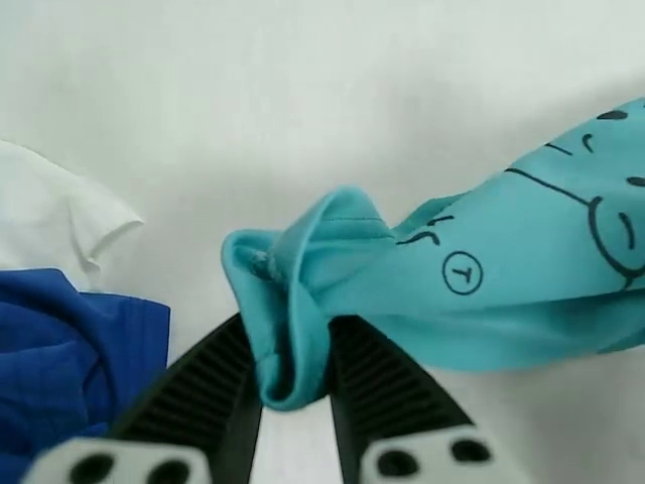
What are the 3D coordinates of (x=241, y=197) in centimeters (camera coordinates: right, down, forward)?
(-4.2, -2.4, 23.6)

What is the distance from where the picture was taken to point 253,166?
23.8 centimetres

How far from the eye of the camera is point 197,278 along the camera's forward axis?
232 mm

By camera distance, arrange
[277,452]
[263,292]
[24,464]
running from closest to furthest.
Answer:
[263,292]
[24,464]
[277,452]

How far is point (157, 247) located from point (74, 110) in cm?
9.7

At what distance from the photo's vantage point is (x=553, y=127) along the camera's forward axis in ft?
0.728

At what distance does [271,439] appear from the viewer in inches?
8.56

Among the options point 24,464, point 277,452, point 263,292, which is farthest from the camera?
point 277,452

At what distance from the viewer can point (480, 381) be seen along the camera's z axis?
210mm

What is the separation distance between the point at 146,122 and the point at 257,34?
7.8 cm

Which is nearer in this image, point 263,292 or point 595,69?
point 263,292

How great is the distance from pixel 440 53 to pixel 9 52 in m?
0.252

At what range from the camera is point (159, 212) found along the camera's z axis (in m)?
0.240

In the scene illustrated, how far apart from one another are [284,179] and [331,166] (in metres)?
0.025

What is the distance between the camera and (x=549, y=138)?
0.221 m

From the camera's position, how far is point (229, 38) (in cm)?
25.3

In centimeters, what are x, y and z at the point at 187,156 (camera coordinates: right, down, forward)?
(-7.2, -4.6, 24.4)

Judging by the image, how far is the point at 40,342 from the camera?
0.196m

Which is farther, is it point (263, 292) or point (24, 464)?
point (24, 464)

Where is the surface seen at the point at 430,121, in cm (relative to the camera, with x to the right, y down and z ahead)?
(5.5, -6.1, 23.1)

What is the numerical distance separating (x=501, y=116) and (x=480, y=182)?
0.115 ft
